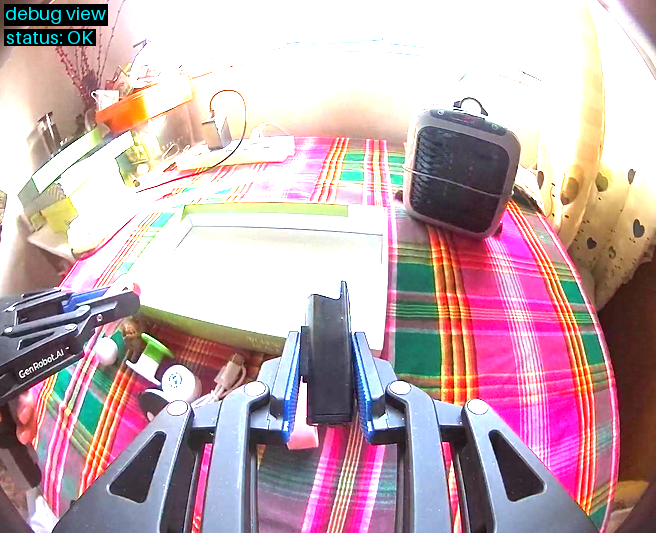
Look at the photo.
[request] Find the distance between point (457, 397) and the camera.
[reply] 14.8 cm
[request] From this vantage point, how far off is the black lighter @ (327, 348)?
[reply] 10.4 cm
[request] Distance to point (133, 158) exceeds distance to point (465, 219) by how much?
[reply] 26.1 cm
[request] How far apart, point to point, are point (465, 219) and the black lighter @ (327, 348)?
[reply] 21.3 cm
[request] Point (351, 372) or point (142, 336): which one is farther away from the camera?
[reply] point (142, 336)
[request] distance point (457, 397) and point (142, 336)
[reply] 24.2 cm
